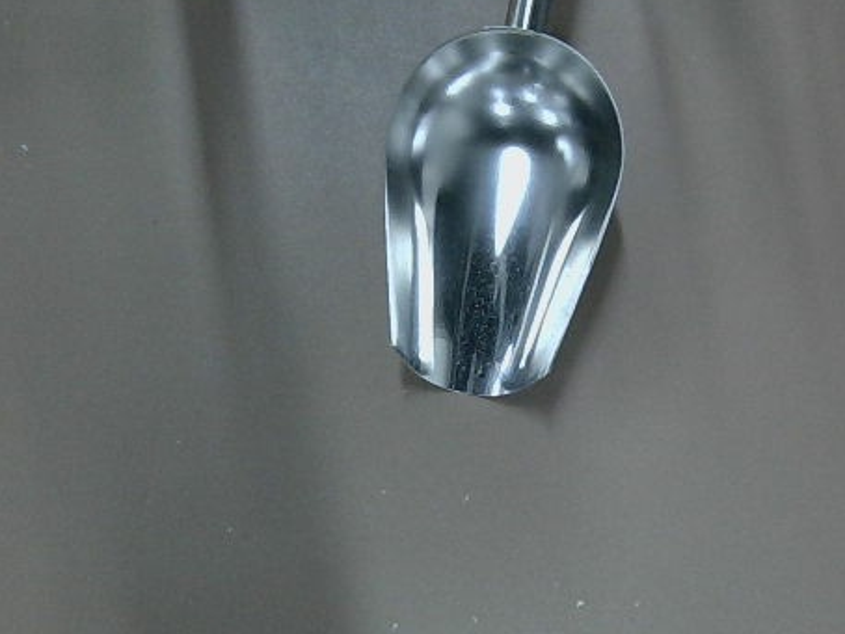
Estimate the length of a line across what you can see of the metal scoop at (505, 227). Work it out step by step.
Actual size ≈ 14.9 cm
Opposite edges: (505, 26), (505, 393)
Size in pixels = 393 - 26 = 367 px
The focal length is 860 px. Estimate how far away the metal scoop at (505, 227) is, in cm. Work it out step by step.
Depth = focal length × actual size / size in pixels = 860 × 14.9 / 367 = 34.9 cm
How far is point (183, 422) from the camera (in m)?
0.37
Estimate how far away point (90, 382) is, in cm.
37.0
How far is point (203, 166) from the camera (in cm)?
38.0
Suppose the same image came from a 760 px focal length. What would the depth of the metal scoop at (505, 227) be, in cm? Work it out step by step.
Depth = focal length × actual size / size in pixels = 760 × 14.9 / 367 = 30.9 cm
